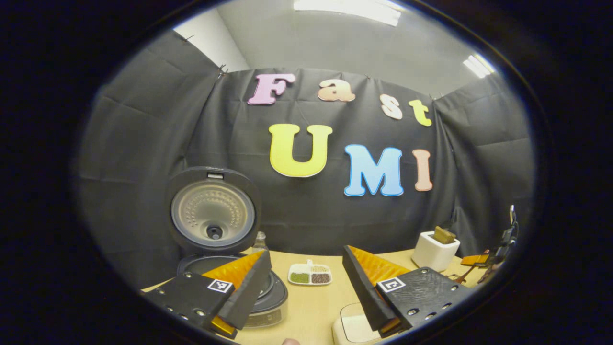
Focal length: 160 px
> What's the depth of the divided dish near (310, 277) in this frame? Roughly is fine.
467 mm or so.
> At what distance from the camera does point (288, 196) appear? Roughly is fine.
It's roughly 792 mm from the lens.
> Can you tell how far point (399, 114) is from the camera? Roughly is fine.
846 mm or so.
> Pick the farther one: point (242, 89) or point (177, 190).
I think point (242, 89).
